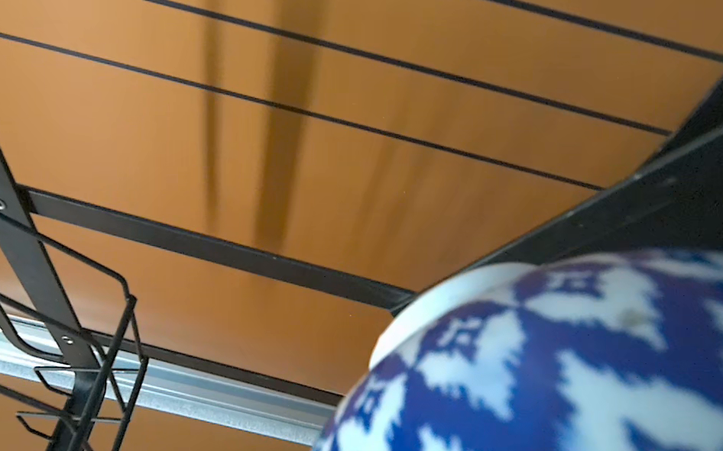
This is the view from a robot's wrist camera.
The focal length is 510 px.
(1) Depth of the spot at [284, 75] from the viewer?
a: 247 millimeters b: 1016 millimeters c: 500 millimeters
Solution: a
(2) Depth of the spot at [174, 98] from the viewer?
a: 99 millimeters b: 161 millimeters c: 261 millimeters
Solution: c
(3) Depth of the spot at [82, 12] from the viewer?
a: 157 millimeters b: 334 millimeters c: 487 millimeters d: 229 millimeters
Solution: d
(4) Depth of the spot at [168, 96] from the viewer?
a: 2348 millimeters b: 1128 millimeters c: 260 millimeters d: 542 millimeters
Solution: c
(5) Depth of the spot at [247, 40] from the viewer?
a: 235 millimeters b: 148 millimeters c: 372 millimeters
Solution: a
(6) Depth of the spot at [708, 257] from the viewer?
a: 73 millimeters b: 37 millimeters
Solution: a
